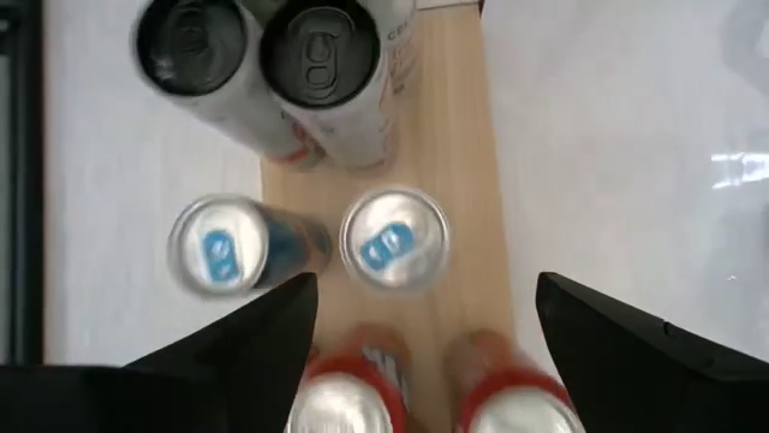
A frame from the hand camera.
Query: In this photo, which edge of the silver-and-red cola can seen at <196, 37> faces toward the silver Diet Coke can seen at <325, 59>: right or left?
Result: right
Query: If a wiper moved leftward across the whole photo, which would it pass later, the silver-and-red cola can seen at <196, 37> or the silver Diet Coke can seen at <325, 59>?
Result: the silver-and-red cola can
